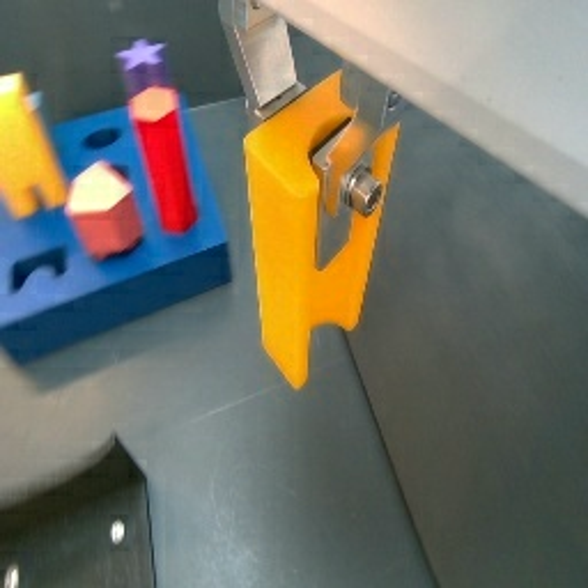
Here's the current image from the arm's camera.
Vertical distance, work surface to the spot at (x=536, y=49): 11.6 inches.
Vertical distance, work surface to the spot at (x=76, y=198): 3.9 inches.
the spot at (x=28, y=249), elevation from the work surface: 2.0 inches.
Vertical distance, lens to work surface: 12.7 inches.
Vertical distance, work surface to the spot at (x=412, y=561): 0.0 inches.
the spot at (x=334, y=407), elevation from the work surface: 0.0 inches.
